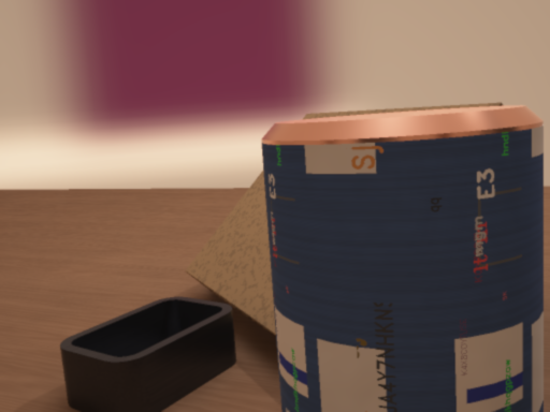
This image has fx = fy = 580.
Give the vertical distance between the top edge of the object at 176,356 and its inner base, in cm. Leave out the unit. 2
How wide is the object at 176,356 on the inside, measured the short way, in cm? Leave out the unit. 4
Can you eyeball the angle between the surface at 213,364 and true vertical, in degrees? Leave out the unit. 0
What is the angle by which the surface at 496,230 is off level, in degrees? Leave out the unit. 90
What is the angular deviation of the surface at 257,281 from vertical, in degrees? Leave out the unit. 46
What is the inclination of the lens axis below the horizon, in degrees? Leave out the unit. 9
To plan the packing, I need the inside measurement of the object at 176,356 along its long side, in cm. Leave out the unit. 6
